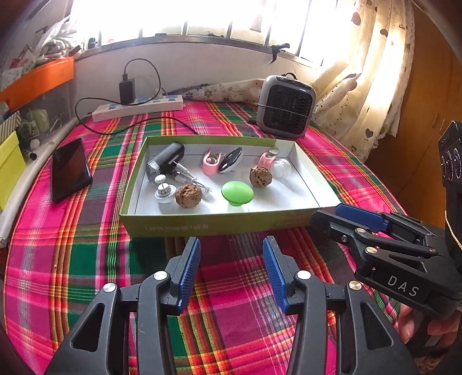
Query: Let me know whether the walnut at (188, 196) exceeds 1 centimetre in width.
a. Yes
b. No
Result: a.
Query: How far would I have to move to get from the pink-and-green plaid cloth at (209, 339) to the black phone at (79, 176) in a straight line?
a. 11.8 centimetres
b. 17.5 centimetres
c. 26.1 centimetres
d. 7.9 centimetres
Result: c.
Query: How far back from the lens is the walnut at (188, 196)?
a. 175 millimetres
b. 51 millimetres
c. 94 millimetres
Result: a.
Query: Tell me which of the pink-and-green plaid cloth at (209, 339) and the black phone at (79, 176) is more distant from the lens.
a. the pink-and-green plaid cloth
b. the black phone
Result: b.
